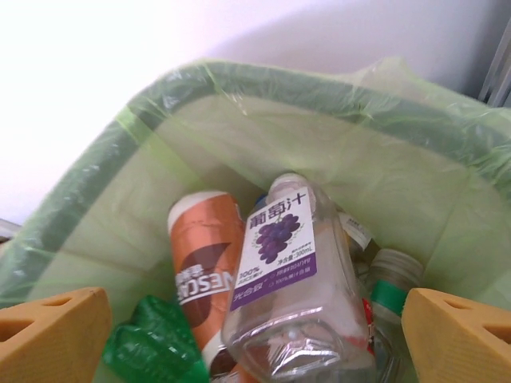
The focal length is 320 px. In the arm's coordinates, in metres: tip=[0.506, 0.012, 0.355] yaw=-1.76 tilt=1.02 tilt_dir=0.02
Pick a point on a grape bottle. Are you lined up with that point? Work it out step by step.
Grape bottle: pixel (279, 272)
Spot straight below the gripper: (297, 325)
Error right in the picture ≈ -0.009 m
Error up in the picture ≈ 0.028 m
Picture right, in the arm's axes = (cos(yaw), sin(yaw)) = (cos(-1.76), sin(-1.76)) = (-0.188, -0.982)
Picture up, in the arm's axes = (-sin(yaw), cos(yaw)) = (0.982, -0.188)
Move = error right * picture right + error up * picture up = -0.009 * (-0.188, -0.982) + 0.028 * (0.982, -0.188) = (0.029, 0.004) m
New position = tip + move = (0.506, 0.012) + (0.029, 0.004) = (0.535, 0.016) m
Length of the move = sqrt(0.029^2 + 0.004^2) = 0.029 m
Lined up (within 0.02 m)? 0.029 >= 0.02, so no
